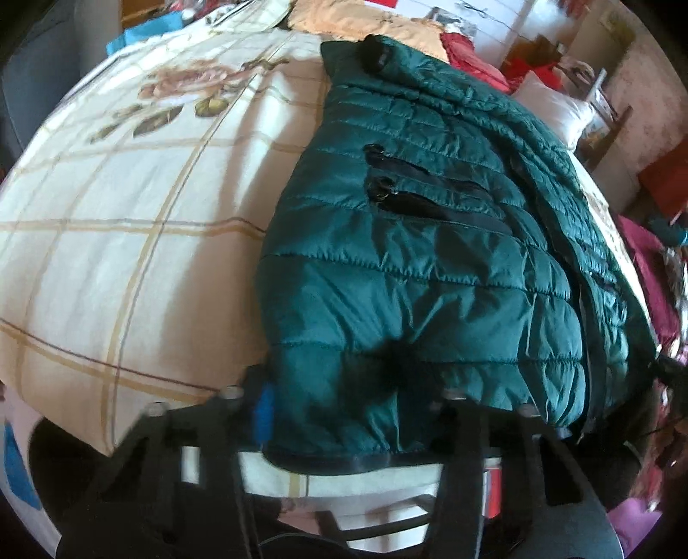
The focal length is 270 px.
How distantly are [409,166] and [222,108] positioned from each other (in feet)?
0.697

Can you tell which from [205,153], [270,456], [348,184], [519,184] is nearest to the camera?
[270,456]

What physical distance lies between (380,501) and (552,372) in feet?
0.395

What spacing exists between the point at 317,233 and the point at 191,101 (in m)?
0.273

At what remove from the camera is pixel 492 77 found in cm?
74.1

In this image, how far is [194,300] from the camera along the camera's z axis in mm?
129

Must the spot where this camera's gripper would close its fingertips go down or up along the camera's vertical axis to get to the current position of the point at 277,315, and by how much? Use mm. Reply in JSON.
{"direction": "up", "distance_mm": 21}

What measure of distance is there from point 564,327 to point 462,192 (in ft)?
0.415

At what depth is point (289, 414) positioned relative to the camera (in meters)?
0.093

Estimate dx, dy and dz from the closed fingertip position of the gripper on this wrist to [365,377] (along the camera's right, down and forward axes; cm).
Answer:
(1.1, 0.4, -2.8)

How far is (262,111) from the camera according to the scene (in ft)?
0.730

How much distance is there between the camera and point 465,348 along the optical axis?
0.373ft

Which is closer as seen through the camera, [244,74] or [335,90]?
[335,90]

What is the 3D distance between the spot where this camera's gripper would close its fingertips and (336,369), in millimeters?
27

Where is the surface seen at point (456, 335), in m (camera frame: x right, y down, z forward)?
(0.055, 0.026, 0.116)

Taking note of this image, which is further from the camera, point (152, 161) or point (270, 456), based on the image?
point (152, 161)

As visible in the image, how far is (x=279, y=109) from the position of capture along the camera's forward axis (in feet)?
0.768

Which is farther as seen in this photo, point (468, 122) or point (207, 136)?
point (468, 122)

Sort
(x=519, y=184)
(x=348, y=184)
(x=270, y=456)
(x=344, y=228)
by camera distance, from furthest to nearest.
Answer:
(x=519, y=184), (x=348, y=184), (x=344, y=228), (x=270, y=456)

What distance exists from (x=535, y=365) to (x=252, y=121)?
29.6 cm

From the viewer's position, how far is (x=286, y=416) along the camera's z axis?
0.092 meters

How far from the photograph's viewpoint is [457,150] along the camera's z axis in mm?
216

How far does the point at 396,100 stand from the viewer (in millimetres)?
239

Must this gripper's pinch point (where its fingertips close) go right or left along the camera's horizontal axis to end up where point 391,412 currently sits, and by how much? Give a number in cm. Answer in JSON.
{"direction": "right", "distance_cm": 2.1}

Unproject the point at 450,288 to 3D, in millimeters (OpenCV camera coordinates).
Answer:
(56, 3, 128)

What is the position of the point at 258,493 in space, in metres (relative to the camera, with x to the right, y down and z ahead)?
(-0.040, 0.104, 0.094)

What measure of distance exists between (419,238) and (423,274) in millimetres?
24
